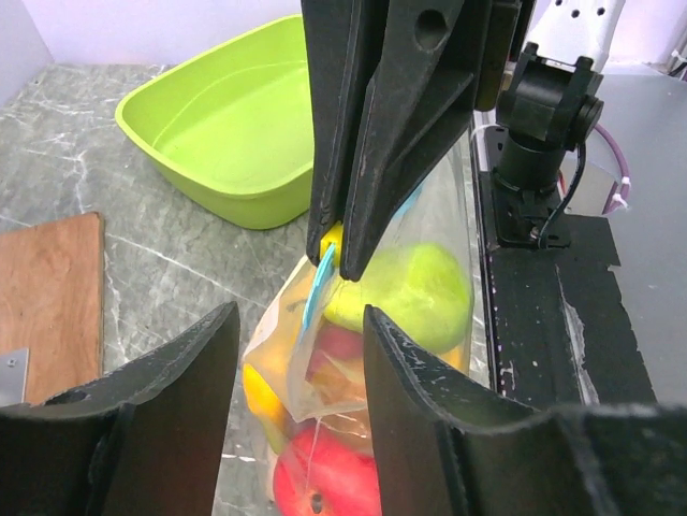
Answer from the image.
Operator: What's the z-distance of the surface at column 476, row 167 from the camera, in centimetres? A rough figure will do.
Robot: 56 cm.
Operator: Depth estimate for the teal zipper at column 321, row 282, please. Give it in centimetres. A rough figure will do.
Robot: 15 cm.
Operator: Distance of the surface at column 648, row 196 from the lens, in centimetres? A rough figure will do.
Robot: 52 cm.
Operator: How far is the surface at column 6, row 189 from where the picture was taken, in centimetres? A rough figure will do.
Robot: 56 cm.
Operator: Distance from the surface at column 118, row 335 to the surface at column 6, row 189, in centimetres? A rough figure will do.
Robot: 30 cm.
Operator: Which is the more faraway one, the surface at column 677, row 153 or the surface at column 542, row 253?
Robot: The surface at column 677, row 153.
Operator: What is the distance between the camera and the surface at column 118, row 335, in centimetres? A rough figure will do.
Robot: 42 cm.
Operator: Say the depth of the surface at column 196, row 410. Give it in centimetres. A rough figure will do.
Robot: 10 cm.
